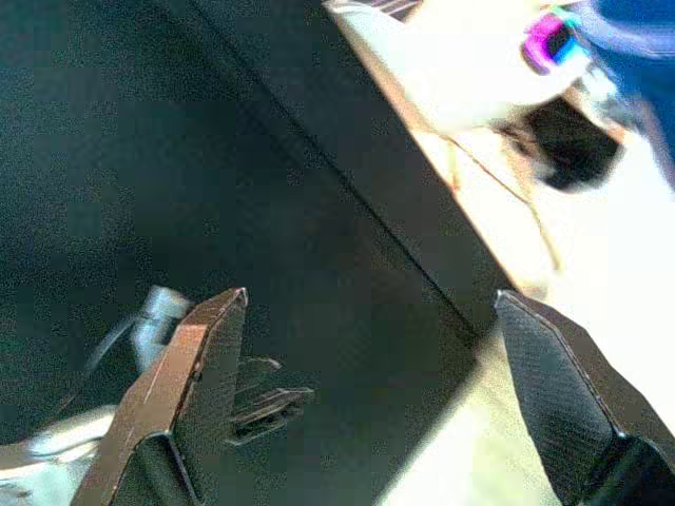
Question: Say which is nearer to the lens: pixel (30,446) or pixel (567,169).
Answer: pixel (30,446)

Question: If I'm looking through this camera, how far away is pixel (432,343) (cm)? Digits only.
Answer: 84.0

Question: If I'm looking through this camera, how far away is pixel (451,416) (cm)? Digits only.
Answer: 89.4

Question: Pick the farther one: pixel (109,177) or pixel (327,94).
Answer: pixel (327,94)

